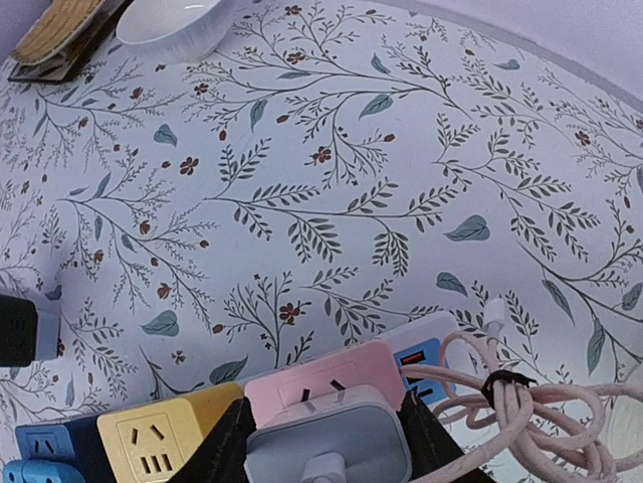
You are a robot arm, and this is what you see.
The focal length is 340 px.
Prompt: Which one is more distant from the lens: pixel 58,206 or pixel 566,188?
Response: pixel 58,206

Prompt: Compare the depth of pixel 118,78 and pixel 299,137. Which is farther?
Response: pixel 118,78

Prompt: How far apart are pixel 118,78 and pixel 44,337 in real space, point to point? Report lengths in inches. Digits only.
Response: 10.9

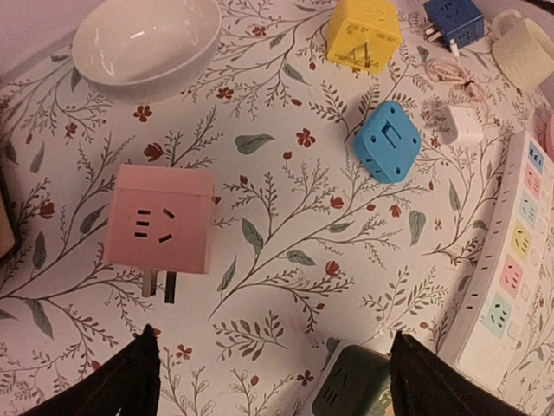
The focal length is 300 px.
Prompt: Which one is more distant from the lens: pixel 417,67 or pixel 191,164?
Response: pixel 417,67

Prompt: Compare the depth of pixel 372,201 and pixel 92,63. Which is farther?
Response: pixel 372,201

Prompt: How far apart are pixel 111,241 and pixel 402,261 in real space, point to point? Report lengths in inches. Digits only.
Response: 8.6

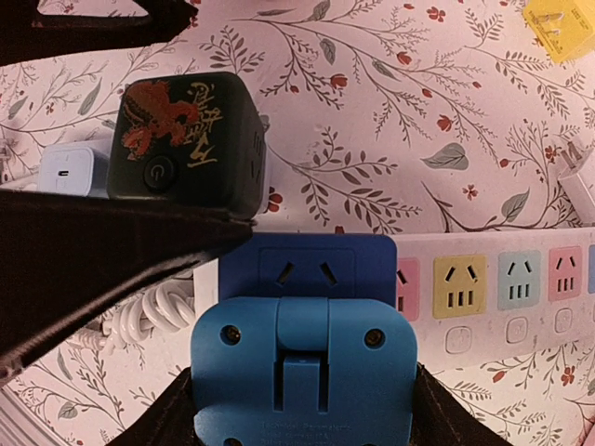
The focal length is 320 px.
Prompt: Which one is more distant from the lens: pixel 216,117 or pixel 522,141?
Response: pixel 522,141

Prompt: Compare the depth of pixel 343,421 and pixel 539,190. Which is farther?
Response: pixel 539,190

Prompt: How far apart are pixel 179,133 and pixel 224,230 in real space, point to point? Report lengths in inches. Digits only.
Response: 2.5

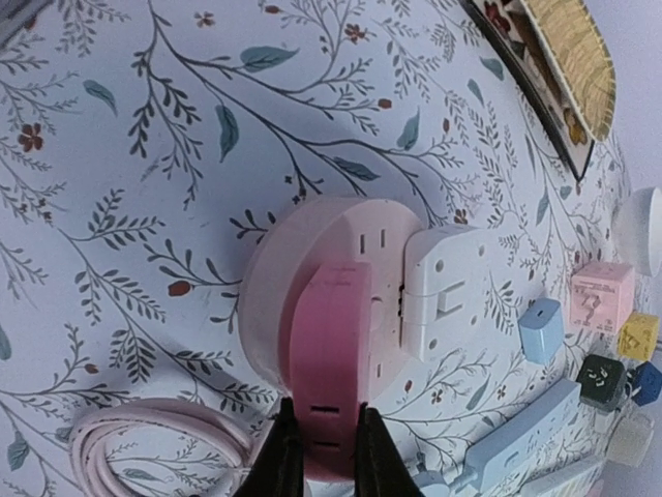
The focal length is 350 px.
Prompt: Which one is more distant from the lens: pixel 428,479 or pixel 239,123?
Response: pixel 428,479

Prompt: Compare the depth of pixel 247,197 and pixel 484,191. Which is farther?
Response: pixel 484,191

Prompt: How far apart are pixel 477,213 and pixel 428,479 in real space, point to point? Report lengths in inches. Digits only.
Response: 7.4

